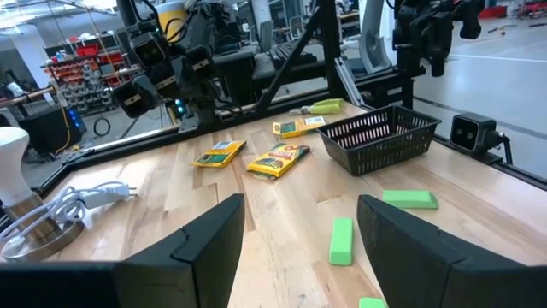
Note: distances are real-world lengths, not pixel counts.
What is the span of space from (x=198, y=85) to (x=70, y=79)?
4.76 meters

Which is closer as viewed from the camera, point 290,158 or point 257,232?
point 257,232

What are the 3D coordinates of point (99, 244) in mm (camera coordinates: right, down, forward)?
(-300, 149, 466)

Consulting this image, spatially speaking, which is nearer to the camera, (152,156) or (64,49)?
(152,156)

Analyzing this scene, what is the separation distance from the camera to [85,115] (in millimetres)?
4142

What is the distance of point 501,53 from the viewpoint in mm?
2915

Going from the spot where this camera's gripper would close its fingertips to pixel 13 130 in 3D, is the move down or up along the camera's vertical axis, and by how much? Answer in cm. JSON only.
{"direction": "up", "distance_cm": 6.3}

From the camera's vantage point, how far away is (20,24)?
13.301ft

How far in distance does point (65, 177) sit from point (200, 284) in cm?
92.5

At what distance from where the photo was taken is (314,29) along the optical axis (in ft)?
2.48

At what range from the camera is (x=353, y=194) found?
44.2 cm

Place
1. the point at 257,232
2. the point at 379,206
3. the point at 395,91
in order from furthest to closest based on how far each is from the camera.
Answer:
1. the point at 395,91
2. the point at 257,232
3. the point at 379,206

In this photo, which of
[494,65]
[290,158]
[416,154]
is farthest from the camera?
[494,65]

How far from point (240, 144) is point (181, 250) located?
24.54 inches

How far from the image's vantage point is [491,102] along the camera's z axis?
7.025 ft

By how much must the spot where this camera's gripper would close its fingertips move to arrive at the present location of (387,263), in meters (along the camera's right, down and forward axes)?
(0.024, 0.013, -0.026)

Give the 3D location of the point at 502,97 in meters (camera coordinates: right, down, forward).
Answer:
(1.798, -0.470, 2.167)

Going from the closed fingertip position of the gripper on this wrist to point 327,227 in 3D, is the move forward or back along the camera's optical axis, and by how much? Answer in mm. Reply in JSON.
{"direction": "forward", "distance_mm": 282}

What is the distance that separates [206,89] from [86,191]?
0.38 meters

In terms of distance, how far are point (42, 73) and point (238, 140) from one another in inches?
207.09

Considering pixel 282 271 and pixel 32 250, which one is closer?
pixel 282 271

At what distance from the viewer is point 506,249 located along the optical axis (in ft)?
0.99

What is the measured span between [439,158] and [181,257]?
1.658 ft

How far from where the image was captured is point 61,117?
12.182 ft

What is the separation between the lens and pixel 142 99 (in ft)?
2.01

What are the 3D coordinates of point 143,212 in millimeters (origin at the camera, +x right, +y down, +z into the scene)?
(-254, 107, 527)

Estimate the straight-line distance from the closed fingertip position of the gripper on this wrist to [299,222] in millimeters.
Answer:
317
